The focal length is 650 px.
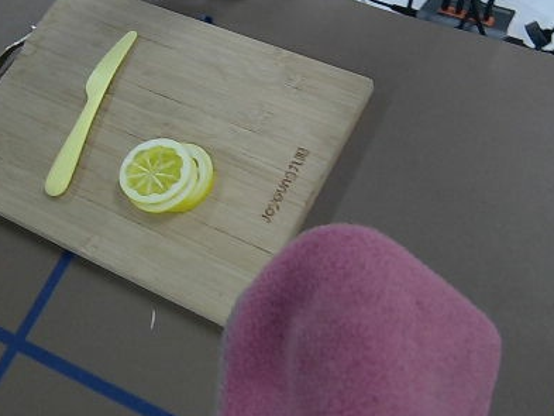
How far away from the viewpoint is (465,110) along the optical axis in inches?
21.22

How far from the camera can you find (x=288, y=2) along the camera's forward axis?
24.06 inches

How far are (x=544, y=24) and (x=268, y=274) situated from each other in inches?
23.01

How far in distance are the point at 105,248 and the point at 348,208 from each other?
7.81 inches

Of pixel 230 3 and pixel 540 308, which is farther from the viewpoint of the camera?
pixel 230 3

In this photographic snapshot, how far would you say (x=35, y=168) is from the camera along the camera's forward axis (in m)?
0.571

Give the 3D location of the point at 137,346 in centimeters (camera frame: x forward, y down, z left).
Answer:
(50.9, 10.6, 10.7)

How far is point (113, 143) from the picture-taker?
566 millimetres

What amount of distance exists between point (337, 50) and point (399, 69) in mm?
60

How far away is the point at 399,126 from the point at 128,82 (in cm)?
24.6

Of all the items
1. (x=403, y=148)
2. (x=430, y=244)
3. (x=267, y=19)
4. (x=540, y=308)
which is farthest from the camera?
(x=267, y=19)

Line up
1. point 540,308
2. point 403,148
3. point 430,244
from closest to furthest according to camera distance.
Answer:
1. point 540,308
2. point 430,244
3. point 403,148

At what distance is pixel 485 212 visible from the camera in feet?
1.652

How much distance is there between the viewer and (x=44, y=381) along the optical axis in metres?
0.511

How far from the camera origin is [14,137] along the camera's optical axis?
0.587m

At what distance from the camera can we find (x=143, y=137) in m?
0.565

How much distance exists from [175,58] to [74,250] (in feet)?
0.634

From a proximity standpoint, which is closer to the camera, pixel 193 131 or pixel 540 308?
pixel 540 308

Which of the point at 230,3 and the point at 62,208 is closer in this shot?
the point at 62,208

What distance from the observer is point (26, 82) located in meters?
0.610

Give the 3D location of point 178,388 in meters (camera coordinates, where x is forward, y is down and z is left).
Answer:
(0.492, 0.133, 0.073)

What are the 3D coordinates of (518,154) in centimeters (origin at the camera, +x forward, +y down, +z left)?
(51.7, -4.3, -19.4)

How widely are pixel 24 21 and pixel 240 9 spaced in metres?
0.224
